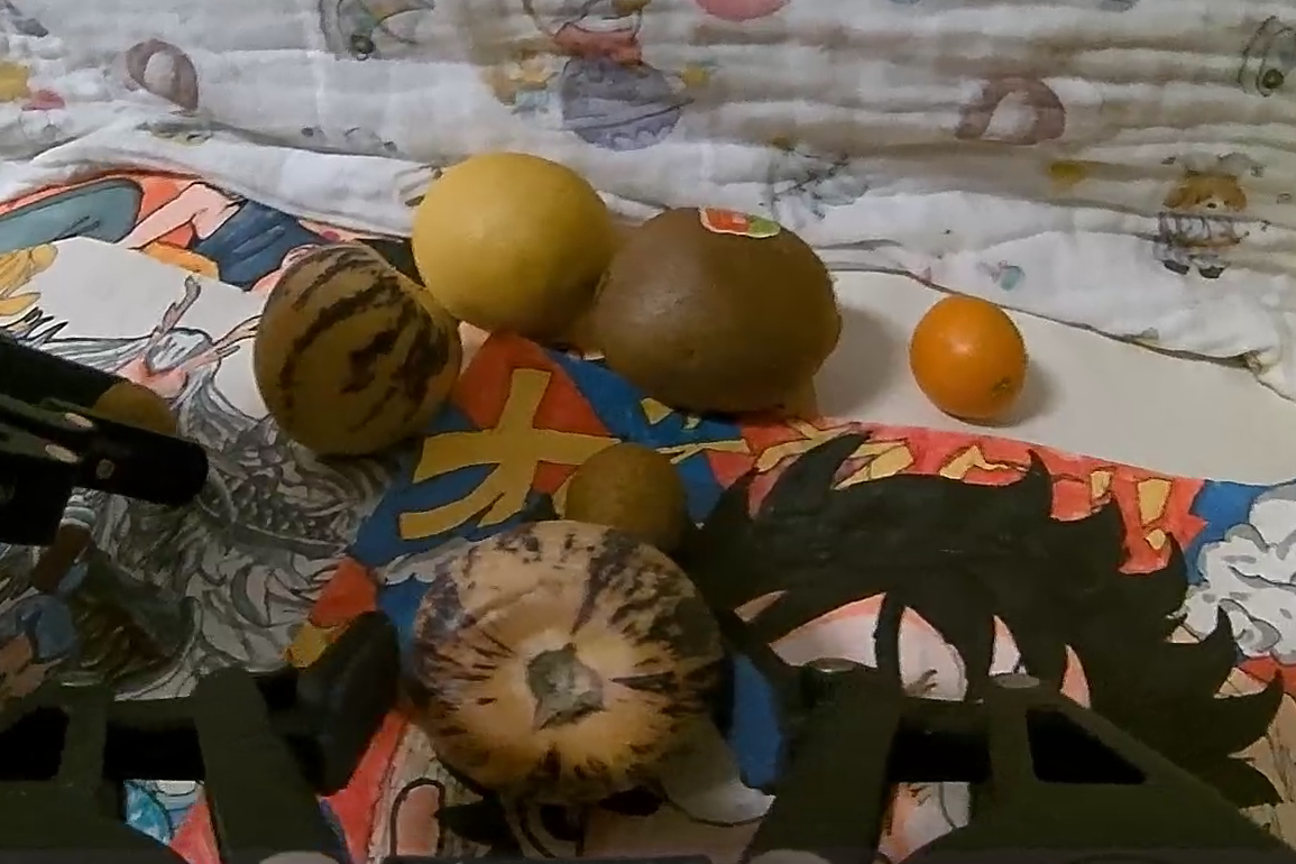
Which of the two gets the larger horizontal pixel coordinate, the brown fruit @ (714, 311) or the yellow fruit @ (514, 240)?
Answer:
the brown fruit
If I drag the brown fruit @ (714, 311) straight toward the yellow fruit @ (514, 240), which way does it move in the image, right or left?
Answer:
left
